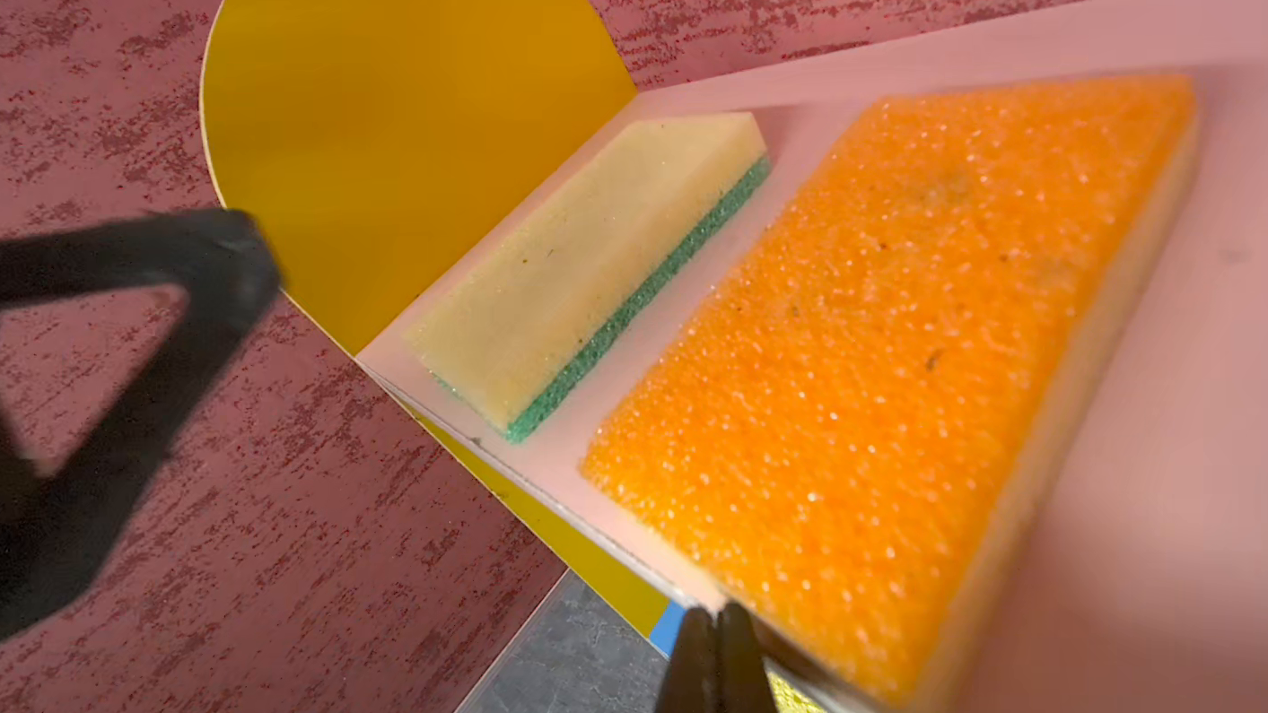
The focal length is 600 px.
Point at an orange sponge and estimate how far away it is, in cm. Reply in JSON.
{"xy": [819, 443], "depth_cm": 9.9}
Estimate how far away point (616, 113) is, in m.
0.345
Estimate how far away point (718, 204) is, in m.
0.189
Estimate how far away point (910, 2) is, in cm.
28.9
